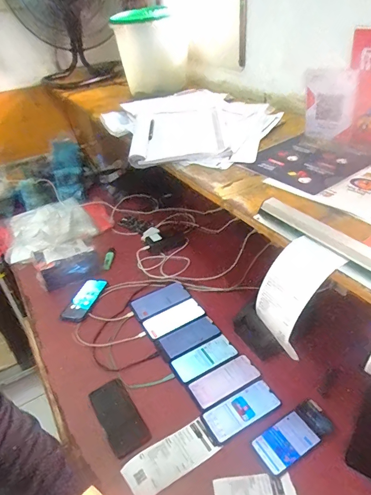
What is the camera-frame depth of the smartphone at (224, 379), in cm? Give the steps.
Edge pixels: (195, 400), (254, 366)
Actual size parallel to the image plane ≈ 15.4 cm
Size in the image = √((254 − 195)² + (400 − 366)²) = 68 px
Focal length ≈ 360 px
Distance from the camera = focal length × actual size / size in the image = 360 × 15.4 / 68 = 81.5 cm
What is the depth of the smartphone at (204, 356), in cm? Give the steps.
Edge pixels: (176, 374), (231, 343)
Actual size parallel to the image plane ≈ 15.1 cm
Size in the image = √((231 − 176)² + (374 − 343)²) = 63 px
Distance from the camera = focal length × actual size / size in the image = 360 × 15.1 / 63 = 86.3 cm
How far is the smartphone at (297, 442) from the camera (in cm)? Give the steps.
Edge pixels: (262, 460), (323, 412)
Actual size parallel to the image plane ≈ 15.4 cm
Size in the image = √((323 − 262)² + (460 − 412)²) = 78 px
Distance from the camera = focal length × actual size / size in the image = 360 × 15.4 / 78 = 71.1 cm
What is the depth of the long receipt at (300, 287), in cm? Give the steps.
Edge pixels: (318, 243), (273, 336)
Actual size parallel to the image plane ≈ 14.8 cm
Size in the image = √((318 − 273)² + (336 − 243)²) = 103 px
Distance from the camera = focal length × actual size / size in the image = 360 × 14.8 / 103 = 51.7 cm
